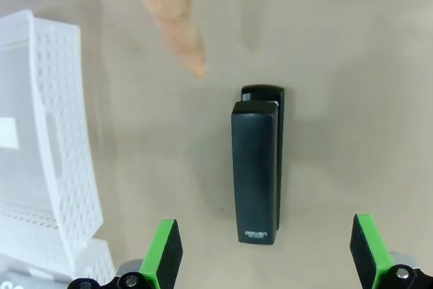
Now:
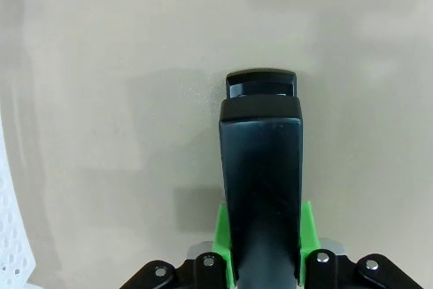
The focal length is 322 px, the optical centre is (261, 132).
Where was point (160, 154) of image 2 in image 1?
[197, 137]
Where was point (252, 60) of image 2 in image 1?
[253, 77]
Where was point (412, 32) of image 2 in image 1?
[360, 52]
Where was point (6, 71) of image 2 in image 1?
[90, 84]
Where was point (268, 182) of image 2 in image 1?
[252, 146]
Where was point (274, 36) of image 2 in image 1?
[265, 61]
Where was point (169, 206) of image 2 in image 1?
[202, 172]
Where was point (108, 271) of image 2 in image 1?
[158, 223]
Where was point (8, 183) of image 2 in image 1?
[88, 160]
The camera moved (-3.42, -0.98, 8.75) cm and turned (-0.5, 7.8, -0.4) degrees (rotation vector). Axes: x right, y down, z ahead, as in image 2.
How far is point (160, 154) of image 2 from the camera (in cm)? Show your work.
Match in image 1: (197, 137)
Lens distortion: small
With the camera's turn undone = (197, 137) rotated by (0.5, -7.8, 0.4) degrees = (150, 134)
Parallax in y = 134 - 154 = -20 px
Pixels from centre = 134 - 132 = 2 px
Depth = (focal length * move down - pixels from centre * move ahead) / parallax = (322 * (-0.98) - 2 * 8.75) / (-20) = (-315.56 - 17.5) / (-20) = -333.06 / (-20) = 16.7 cm
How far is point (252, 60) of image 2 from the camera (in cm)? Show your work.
Match in image 1: (253, 77)
Lens distortion: small
With the camera's turn undone = (253, 77) rotated by (0.5, -7.8, 0.4) degrees = (209, 73)
Parallax in x = 209 - 252 = -43 px
Pixels from centre = 209 - 261 = -52 px
Depth = (focal length * move right - pixels from centre * move ahead) / parallax = (322 * (-3.42) - (-52) * 8.75) / (-43) = (-1101.24 - (-455)) / (-43) = -646.24 / (-43) = 15.0 cm
